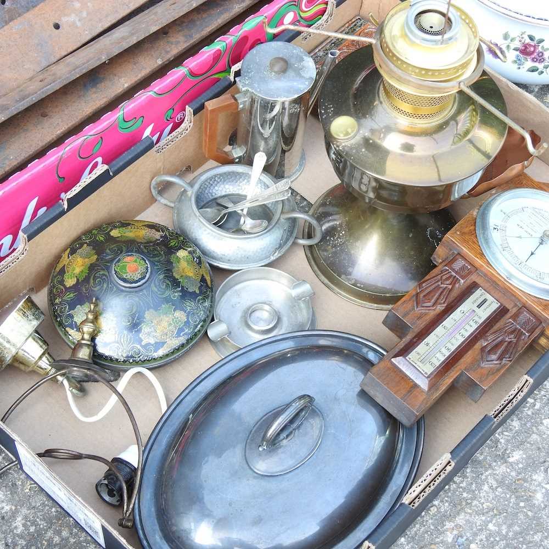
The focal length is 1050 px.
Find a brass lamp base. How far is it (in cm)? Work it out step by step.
Location: (373, 247)
Edges: (306, 236), (432, 253)
Size in pixels = √((432 - 306)² + (253 - 236)²) = 127 px
Physical size ≈ 15.9 cm
Depth = focal length · physical size / size in pixels = 1050 · 15.9 / 127 = 131.5 cm
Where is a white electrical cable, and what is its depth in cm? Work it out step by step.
Location: (115, 398)
Edges: (71, 408), (160, 384)
Size in pixels = √((160 - 71)² + (408 - 384)²) = 92 px
Physical size ≈ 10.4 cm
Depth = focal length · physical size / size in pixels = 1050 · 10.4 / 92 = 118.7 cm
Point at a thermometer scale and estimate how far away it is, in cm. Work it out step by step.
Location: (453, 332)
Edges: (416, 368), (491, 296)
Size in pixels = √((491 - 416)² + (368 - 296)²) = 104 px
Physical size ≈ 11.2 cm
Depth = focal length · physical size / size in pixels = 1050 · 11.2 / 104 = 113.1 cm
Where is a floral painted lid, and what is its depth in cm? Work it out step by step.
Location: (133, 292)
Edges: (51, 276), (212, 309)
Size in pixels = √((212 - 51)² + (309 - 276)²) = 164 px
Physical size ≈ 18.8 cm
Depth = focal length · physical size / size in pixels = 1050 · 18.8 / 164 = 120.4 cm
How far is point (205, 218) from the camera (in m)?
1.275
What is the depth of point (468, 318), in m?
1.142
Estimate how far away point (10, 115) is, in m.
1.302
